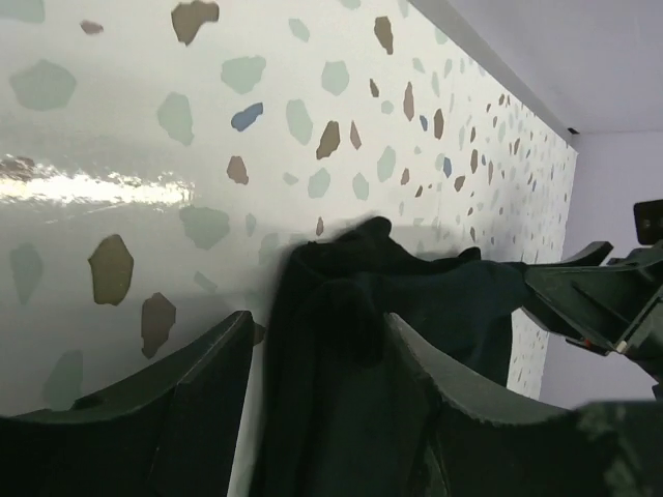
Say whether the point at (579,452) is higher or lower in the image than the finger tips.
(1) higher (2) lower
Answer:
(2)
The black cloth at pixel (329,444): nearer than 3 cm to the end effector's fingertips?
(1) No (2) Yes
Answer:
(1)
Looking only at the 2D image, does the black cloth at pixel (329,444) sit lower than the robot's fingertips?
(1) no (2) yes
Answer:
(2)
